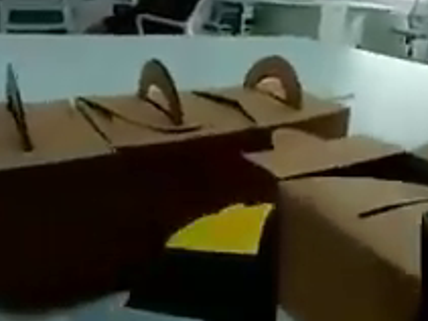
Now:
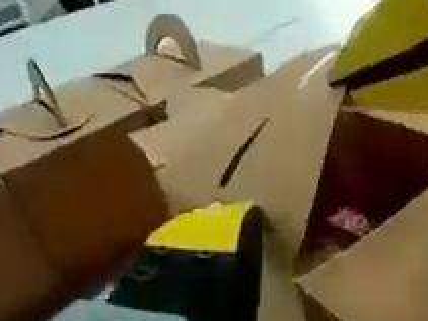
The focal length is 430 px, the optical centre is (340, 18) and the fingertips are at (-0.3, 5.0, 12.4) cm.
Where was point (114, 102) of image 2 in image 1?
[226, 118]
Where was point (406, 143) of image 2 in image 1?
out of view
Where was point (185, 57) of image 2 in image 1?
[287, 98]
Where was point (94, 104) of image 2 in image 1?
[206, 115]
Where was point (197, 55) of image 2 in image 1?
[300, 99]
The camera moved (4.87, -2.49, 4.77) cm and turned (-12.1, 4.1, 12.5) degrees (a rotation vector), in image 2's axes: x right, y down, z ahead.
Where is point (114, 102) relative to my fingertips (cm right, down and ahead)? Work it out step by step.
In image 1: (226, 118)
Lens distortion: too large to triangulate
Estimated depth: about 22.6 cm
Right of the camera: about -13.4 cm
Down from the camera: about 5.0 cm
Offset = (right, down, depth) - fingertips = (-13.4, 5.0, 22.6) - (-0.3, 5.0, 12.4) = (-13.1, 0.0, 10.2) cm
Would closing now pinch that exact spot? no
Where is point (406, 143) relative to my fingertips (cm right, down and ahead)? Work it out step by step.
In image 1: out of view, so can't triangulate
Estimated depth: about 19.5 cm
Right of the camera: about 3.1 cm
Down from the camera: about 5.9 cm
Offset = (right, down, depth) - fingertips = (3.1, 5.9, 19.5) - (-0.3, 5.0, 12.4) = (3.4, 0.9, 7.1) cm
Would closing now pinch that exact spot? no
